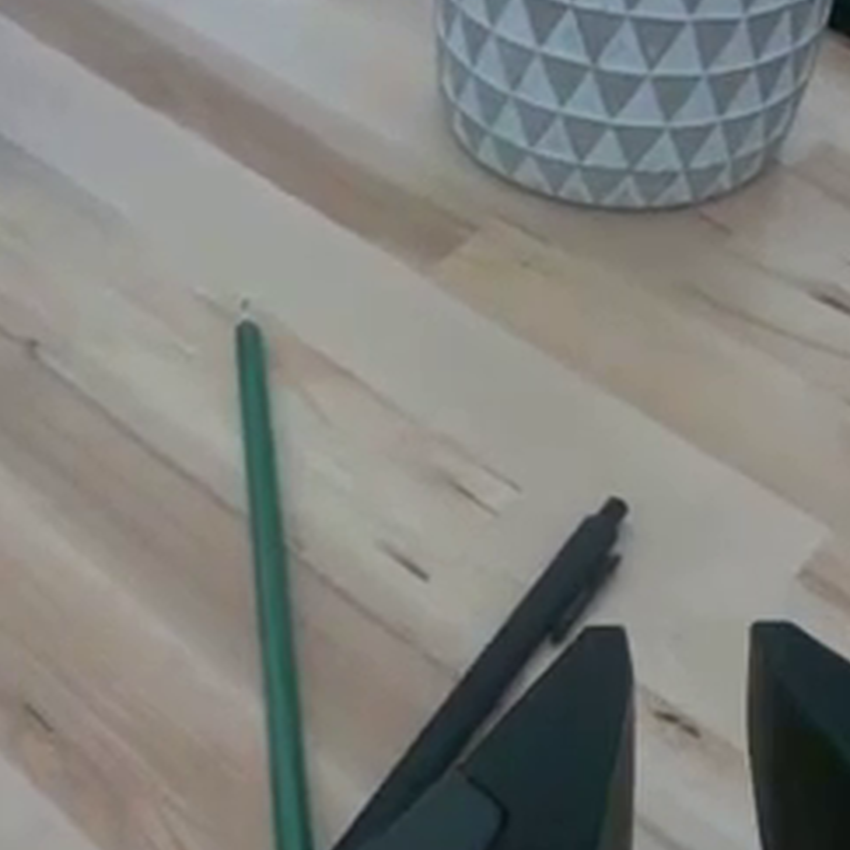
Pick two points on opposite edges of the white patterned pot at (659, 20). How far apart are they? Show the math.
Real size ≈ 12.2 cm
Edge pixels: (438, 20), (823, 20)
Apparent size = 823 − 438 = 385 px
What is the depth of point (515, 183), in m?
0.388
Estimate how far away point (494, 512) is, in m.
0.301
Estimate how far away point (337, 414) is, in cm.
31.8
